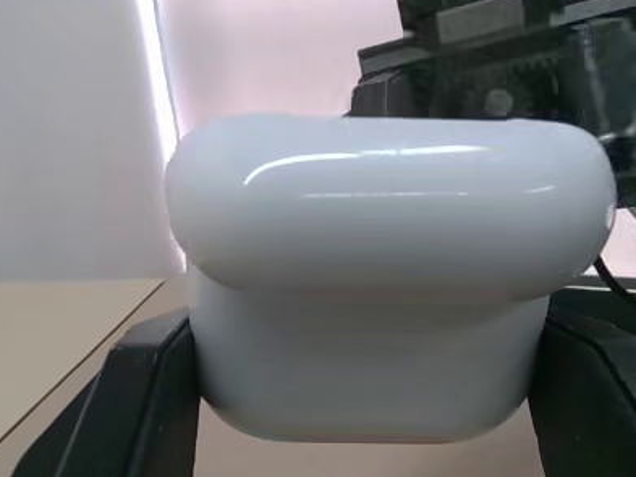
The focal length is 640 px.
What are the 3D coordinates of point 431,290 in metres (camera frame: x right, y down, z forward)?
(0.013, 0.006, 0.075)

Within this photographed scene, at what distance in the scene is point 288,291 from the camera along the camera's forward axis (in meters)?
0.076

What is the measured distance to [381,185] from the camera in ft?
0.233

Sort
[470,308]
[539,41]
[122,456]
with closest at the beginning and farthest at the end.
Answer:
[122,456], [470,308], [539,41]

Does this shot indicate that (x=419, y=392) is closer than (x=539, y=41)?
Yes

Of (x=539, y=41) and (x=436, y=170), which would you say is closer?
(x=436, y=170)

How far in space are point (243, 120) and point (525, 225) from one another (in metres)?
0.035

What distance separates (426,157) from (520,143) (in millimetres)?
11

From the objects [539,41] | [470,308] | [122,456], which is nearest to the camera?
[122,456]

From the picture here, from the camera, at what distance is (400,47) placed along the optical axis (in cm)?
16.2

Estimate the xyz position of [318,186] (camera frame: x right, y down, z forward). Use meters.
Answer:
(0.000, -0.006, 0.071)

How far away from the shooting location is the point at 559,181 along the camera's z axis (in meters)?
0.071

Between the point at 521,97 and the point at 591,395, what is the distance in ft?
0.274

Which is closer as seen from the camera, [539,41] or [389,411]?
[389,411]

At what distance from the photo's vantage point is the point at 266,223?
7.0 cm

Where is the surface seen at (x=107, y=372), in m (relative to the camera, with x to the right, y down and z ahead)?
(-0.026, 0.016, 0.076)

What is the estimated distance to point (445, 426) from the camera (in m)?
0.088

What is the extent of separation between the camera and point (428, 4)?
0.158 m

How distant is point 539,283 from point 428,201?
1.7 centimetres

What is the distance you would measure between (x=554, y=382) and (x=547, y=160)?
34 millimetres

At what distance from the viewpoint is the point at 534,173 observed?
0.234 feet

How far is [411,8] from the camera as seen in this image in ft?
0.527
